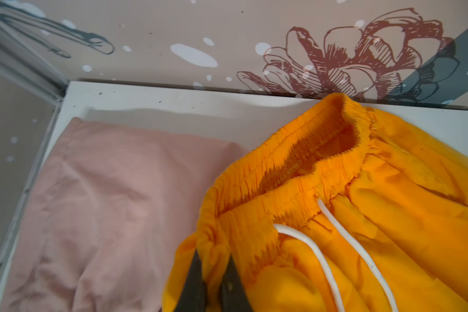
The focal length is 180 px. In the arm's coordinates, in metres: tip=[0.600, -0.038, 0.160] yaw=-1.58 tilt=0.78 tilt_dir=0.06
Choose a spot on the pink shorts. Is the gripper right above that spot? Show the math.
Pink shorts: pixel (122, 199)
Where the gripper would land: (215, 231)
Gap right in the image ≈ -0.104 m
Gap up in the image ≈ 0.031 m
Image right, in the arm's axes = (cos(yaw), sin(yaw)) = (cos(-1.58), sin(-1.58)) = (-0.009, -1.000)
Image up, in the arm's axes = (-sin(yaw), cos(yaw)) = (1.000, -0.009)
Move = gap right · image right + gap up · image up = -0.104 · (-0.009, -1.000) + 0.031 · (1.000, -0.009) = (0.032, 0.104) m
Target = tip + move = (0.600, -0.038) + (0.032, 0.104) = (0.632, 0.066) m
Distance to move = √(0.032² + 0.104²) = 0.109 m
Lined up (within 0.02 m)? 0.109 ≥ 0.02, so no
